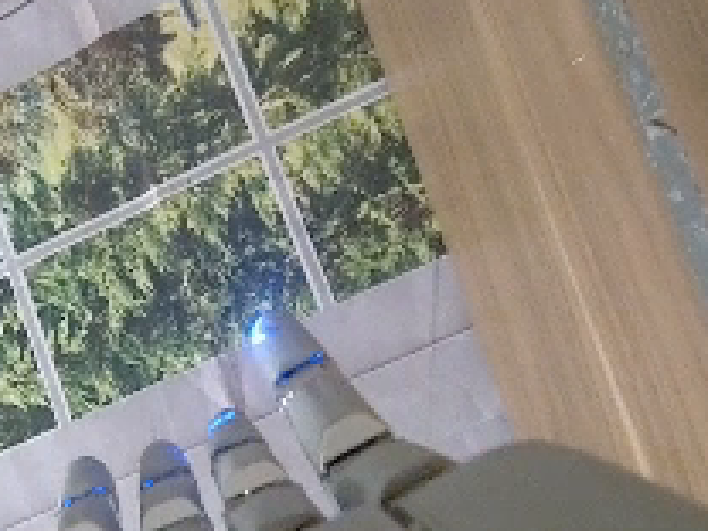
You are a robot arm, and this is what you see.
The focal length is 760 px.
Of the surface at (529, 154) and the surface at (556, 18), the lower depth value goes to the surface at (556, 18).
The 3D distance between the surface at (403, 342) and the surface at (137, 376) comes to 17.8 cm.
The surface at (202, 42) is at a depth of 55.5 cm.
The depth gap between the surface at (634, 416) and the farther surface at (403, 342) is 16.8 cm.
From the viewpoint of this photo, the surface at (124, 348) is 50.8 cm away.
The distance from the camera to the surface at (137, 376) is 50.5 cm.
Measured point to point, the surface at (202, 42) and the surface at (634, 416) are 36.0 cm apart.
